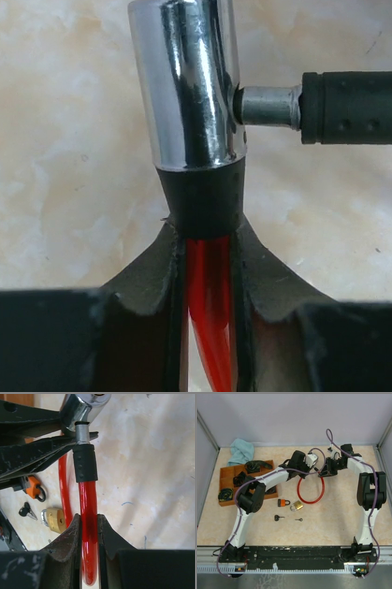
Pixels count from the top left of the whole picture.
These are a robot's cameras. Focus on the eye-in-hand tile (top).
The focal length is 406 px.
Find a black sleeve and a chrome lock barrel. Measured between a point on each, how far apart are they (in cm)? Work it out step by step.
Black sleeve: pixel (360, 108), depth ≈ 9.0 cm
Chrome lock barrel: pixel (187, 78), depth ≈ 9.1 cm
Difference across the image ≈ 3.9 cm
Depth difference = 9.1 - 9.0 = 0.1 cm
Distance = √(difference across the image² + depth difference²) = √(3.9² + 0.1²) = 3.9 cm
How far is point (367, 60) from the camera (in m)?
0.182
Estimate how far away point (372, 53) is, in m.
0.182
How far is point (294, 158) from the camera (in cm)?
18.5
